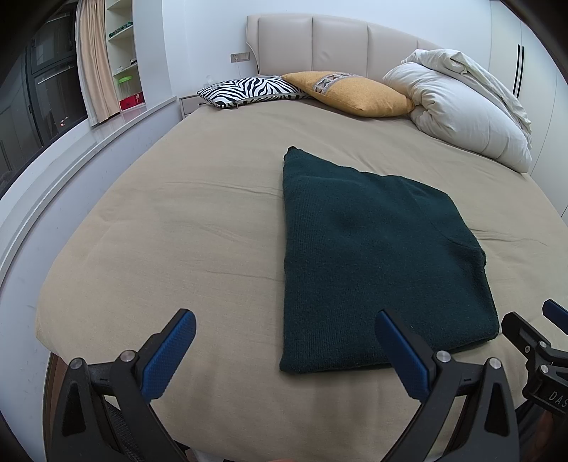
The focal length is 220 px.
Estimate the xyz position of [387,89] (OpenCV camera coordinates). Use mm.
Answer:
(362, -549, 554)

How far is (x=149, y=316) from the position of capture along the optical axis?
0.167m

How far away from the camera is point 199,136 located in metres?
0.431

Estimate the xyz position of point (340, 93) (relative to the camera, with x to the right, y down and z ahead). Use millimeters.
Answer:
(170, -454, 520)

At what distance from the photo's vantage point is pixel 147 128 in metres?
1.114

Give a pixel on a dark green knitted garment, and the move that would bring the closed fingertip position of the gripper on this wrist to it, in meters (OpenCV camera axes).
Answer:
[372,255], offset (0.083, -0.025, 0.062)

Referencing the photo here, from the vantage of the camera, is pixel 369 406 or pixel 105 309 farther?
pixel 105 309

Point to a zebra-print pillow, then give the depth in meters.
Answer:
(248, 90), 0.583 meters

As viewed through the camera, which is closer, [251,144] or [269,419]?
[269,419]

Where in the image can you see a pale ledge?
(71,149)

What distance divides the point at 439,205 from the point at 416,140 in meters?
0.343

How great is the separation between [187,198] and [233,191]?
6.5cm

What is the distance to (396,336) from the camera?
0.271ft

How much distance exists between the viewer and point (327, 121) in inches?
19.21

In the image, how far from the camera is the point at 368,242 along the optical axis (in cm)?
20.1

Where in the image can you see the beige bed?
(184, 226)

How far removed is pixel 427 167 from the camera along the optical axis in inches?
14.06

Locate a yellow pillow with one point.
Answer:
(351, 94)

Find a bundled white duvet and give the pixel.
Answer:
(465, 109)

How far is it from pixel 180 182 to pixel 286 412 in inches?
12.89

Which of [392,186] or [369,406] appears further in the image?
[392,186]

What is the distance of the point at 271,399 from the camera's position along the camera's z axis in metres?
0.129

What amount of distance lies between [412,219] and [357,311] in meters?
0.142
